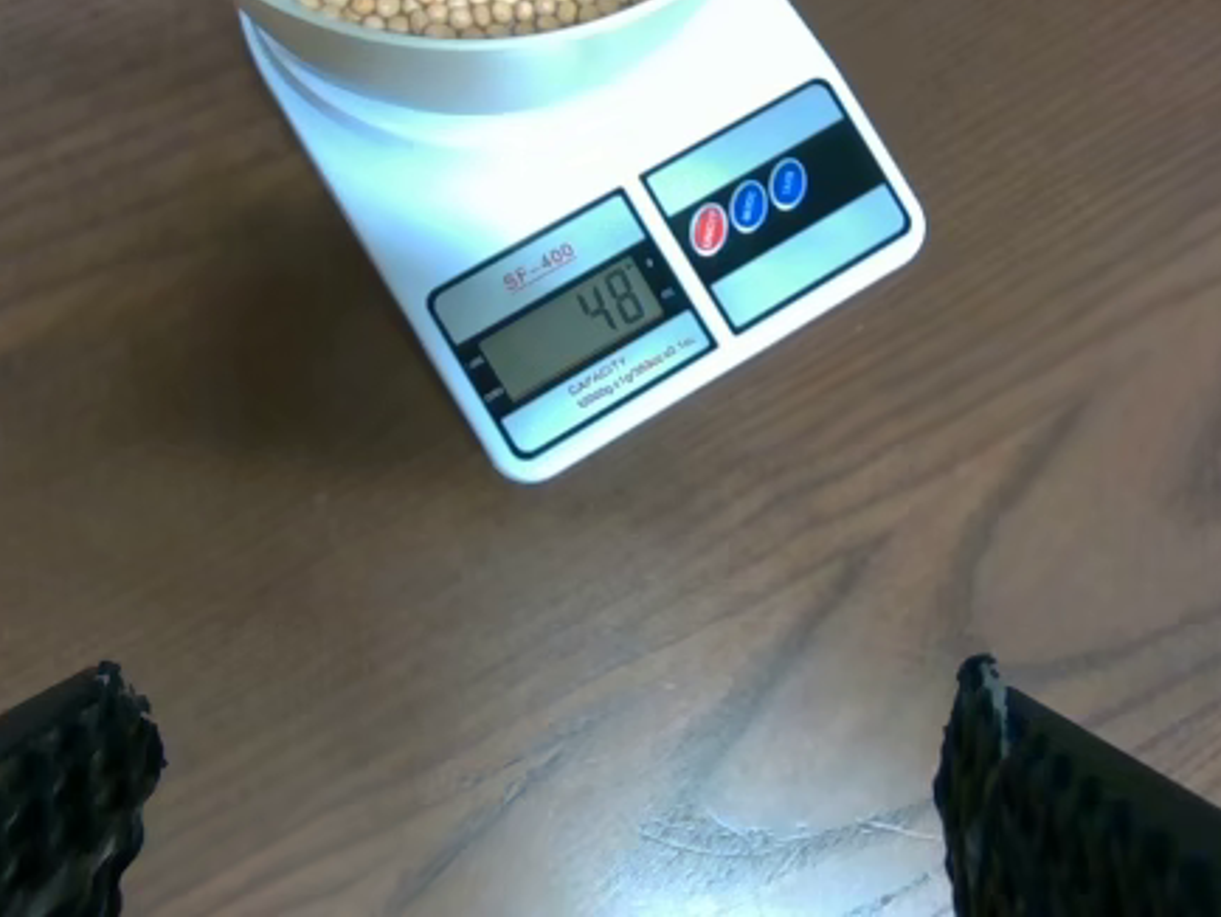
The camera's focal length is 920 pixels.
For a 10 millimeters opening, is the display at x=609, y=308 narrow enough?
nope

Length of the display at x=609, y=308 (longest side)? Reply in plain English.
Probably 53 millimeters.

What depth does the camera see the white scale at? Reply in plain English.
The white scale sits about 271 millimeters away.

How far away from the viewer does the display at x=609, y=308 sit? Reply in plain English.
It's roughly 269 millimeters from the lens.

